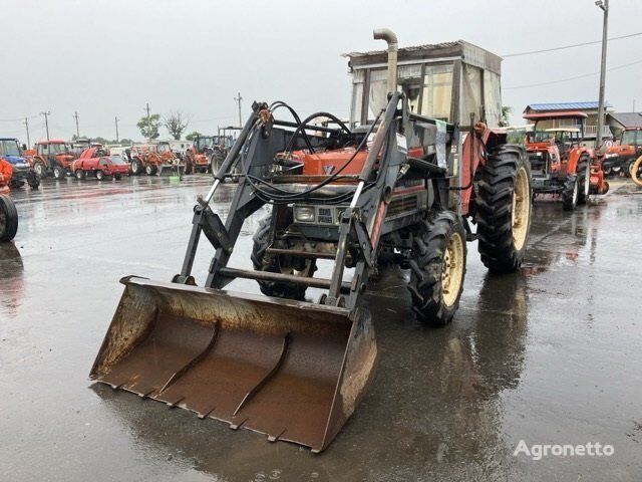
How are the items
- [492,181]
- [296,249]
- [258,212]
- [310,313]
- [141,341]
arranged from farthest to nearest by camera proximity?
[258,212]
[492,181]
[296,249]
[141,341]
[310,313]

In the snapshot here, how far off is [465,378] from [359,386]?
1082 mm

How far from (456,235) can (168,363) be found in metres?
2.77

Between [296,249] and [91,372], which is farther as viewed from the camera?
[296,249]

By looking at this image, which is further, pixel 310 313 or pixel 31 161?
pixel 31 161

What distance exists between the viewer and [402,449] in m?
3.12

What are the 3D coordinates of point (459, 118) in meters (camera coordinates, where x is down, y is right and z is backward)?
(-1.29, 1.47, -5.92)

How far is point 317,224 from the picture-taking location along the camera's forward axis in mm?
4883

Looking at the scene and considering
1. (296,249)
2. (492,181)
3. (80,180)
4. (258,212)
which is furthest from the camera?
(80,180)

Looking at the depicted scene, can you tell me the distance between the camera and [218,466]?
2980mm

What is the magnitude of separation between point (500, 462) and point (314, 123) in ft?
13.4

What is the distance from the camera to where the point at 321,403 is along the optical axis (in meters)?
3.31

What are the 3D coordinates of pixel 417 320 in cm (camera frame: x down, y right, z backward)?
(73, 89, -516)

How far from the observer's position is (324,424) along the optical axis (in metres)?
3.17

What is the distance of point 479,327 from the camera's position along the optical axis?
16.6ft

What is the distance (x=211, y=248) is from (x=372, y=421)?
620 centimetres

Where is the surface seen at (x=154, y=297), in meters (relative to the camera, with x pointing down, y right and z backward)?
(0.43, -1.25, -4.22)

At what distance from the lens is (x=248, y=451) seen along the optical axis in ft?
10.2

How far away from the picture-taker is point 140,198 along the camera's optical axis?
1878cm

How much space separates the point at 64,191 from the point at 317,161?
20.9m

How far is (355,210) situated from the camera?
382 cm

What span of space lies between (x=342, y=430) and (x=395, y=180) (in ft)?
6.45

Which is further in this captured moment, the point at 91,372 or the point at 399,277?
the point at 399,277
